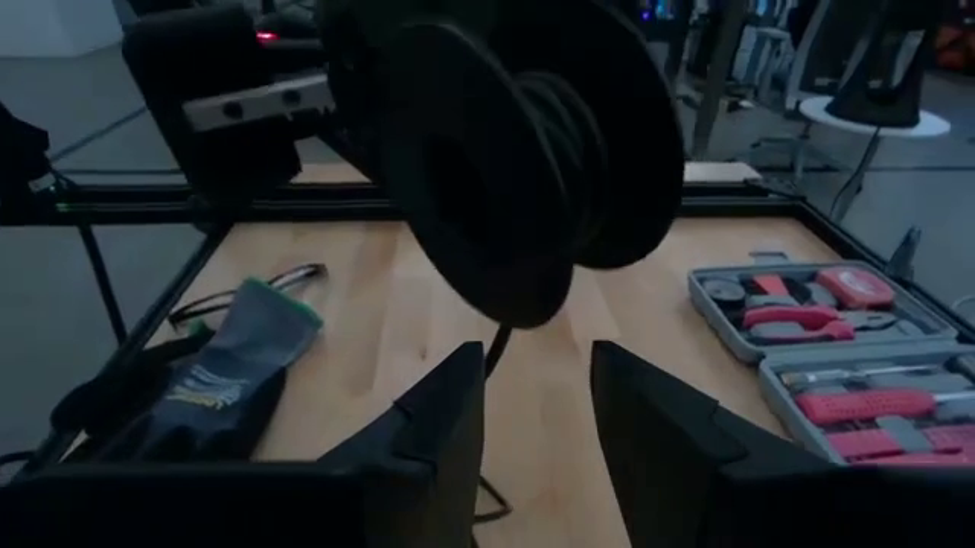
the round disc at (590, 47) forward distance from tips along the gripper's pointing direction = 0.008 m.
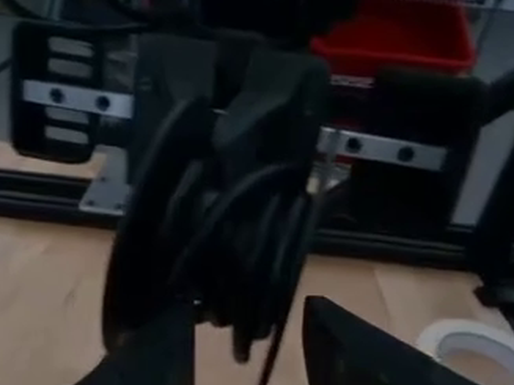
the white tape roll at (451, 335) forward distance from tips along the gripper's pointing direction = 0.295 m.
